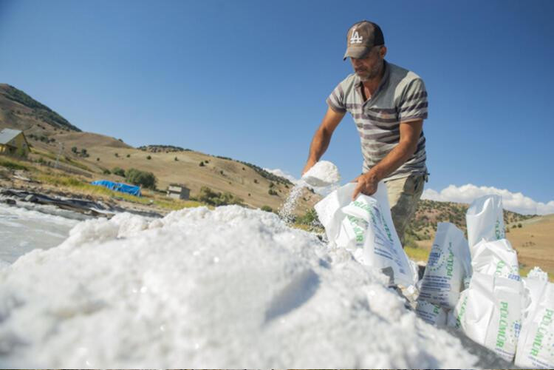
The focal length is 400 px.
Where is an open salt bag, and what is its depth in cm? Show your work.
Location: (376, 235)
Endpoints: (356, 198), (405, 286)
Apparent size = √((405 − 356)² + (286 − 198)²) = 101 px
True size ≈ 39.7 cm
Distance = focal length × true size ÷ apparent size = 400 × 39.7 ÷ 101 = 157.2 cm
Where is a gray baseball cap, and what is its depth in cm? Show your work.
Location: (363, 39)
Endpoints: (344, 55), (378, 26)
Apparent size = √((378 − 344)² + (55 − 26)²) = 45 px
True size ≈ 19.6 cm
Distance = focal length × true size ÷ apparent size = 400 × 19.6 ÷ 45 = 174.2 cm
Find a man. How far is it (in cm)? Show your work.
Location: (380, 123)
Endpoints: (357, 23), (402, 243)
Apparent size = √((402 − 357)² + (243 − 23)²) = 225 px
True size ≈ 104.0 cm
Distance = focal length × true size ÷ apparent size = 400 × 104.0 ÷ 225 = 184.9 cm
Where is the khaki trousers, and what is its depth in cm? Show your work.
Location: (404, 200)
Endpoints: (402, 246), (410, 175)
Apparent size = √((410 − 402)² + (246 − 175)²) = 71 px
True size ≈ 35.0 cm
Distance = focal length × true size ÷ apparent size = 400 × 35.0 ÷ 71 = 197.2 cm
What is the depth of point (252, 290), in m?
0.906
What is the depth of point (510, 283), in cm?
140.2
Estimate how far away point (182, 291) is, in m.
0.865
